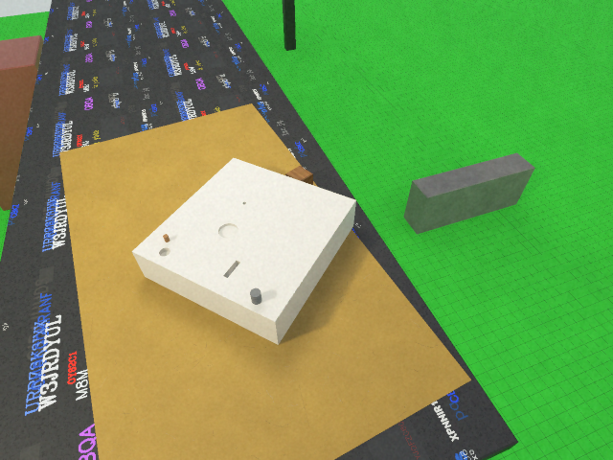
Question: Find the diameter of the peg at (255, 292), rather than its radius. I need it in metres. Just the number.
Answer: 0.012

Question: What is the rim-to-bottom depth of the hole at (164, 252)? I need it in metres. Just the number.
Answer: 0.007

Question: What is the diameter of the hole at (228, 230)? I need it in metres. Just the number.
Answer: 0.026

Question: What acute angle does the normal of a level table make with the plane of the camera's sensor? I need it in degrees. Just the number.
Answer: 47

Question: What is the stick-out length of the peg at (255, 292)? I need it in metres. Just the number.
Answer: 0.015

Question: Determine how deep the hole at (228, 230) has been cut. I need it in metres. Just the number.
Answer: 0.005

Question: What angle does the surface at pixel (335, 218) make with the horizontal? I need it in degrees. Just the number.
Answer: 1

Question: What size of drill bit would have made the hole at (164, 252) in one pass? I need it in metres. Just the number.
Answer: 0.014

